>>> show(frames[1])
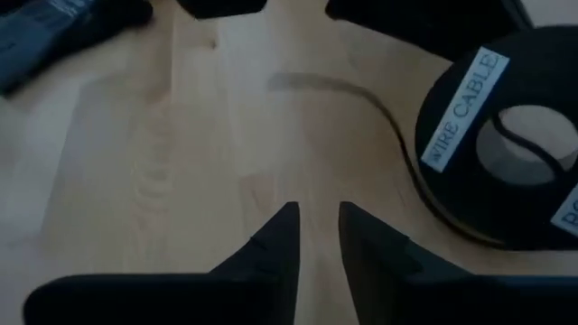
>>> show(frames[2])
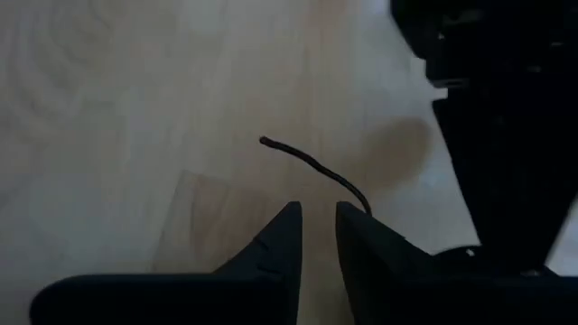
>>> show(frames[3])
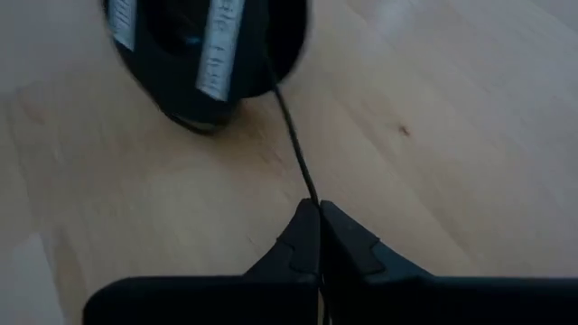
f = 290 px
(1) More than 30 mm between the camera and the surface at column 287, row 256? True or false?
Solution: true
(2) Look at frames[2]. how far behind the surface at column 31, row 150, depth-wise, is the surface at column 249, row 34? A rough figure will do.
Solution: around 64 mm
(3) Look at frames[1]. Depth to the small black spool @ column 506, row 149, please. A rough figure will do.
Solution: around 134 mm
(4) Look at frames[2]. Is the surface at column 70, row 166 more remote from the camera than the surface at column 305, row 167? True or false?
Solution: false
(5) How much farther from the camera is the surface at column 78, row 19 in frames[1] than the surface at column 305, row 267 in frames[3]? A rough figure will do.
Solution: 227 mm
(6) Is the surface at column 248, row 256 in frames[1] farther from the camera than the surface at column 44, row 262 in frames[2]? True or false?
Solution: false
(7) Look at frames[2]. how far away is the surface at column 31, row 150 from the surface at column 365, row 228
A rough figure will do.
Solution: around 108 mm
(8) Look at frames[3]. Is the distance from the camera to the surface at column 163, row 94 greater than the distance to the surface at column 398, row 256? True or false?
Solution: true
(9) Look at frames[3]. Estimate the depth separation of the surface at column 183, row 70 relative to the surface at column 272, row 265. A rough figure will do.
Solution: around 67 mm
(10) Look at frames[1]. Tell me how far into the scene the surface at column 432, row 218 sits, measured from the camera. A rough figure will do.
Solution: around 129 mm
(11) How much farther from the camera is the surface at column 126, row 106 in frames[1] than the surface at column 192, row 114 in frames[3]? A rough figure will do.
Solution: 89 mm
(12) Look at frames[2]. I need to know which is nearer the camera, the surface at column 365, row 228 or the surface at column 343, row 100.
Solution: the surface at column 365, row 228
